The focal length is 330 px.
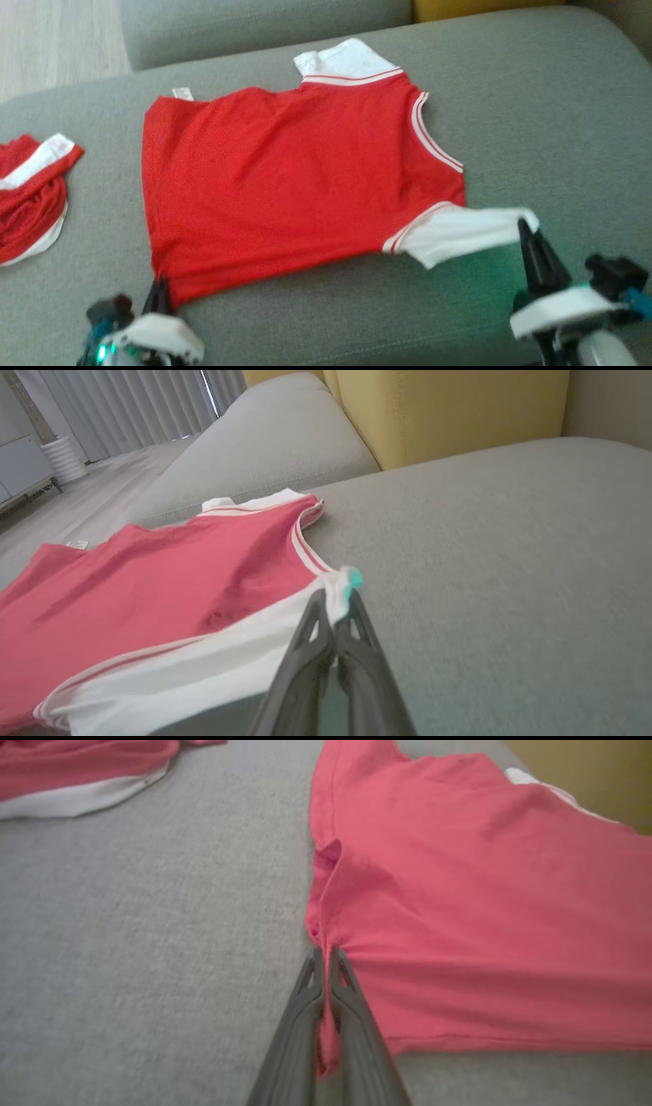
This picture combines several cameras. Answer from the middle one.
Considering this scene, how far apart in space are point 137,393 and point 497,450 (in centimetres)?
396.1

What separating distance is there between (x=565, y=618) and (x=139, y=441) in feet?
14.065

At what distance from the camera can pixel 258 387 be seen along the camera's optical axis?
2.302 meters

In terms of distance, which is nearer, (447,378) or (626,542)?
(626,542)

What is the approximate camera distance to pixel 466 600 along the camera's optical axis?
224 millimetres

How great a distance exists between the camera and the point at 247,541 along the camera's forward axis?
0.315 meters

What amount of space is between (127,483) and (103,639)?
8.689 feet

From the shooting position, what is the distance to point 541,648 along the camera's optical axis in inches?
7.30

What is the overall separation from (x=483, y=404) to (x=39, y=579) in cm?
65.4

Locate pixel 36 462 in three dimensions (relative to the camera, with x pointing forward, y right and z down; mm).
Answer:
(2621, -2284, -716)

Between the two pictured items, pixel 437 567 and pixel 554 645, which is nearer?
pixel 554 645

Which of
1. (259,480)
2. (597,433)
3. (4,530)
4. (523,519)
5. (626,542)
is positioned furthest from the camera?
(4,530)

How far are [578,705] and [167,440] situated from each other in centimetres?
419.0

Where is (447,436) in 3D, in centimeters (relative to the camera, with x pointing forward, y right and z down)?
(56.5, 20.4, -19.5)

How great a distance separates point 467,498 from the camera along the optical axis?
334 mm

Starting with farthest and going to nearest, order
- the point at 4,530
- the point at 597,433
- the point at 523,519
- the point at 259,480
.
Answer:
the point at 4,530 > the point at 259,480 > the point at 597,433 > the point at 523,519

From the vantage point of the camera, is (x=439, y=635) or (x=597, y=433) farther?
(x=597, y=433)

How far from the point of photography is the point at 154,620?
25.7 cm

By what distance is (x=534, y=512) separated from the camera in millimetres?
291

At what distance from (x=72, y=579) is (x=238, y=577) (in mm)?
209

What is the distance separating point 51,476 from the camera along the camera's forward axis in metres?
2.752

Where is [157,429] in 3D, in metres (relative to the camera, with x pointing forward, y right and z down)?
(3.620, -1.802, -1.325)

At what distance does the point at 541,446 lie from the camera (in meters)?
0.442
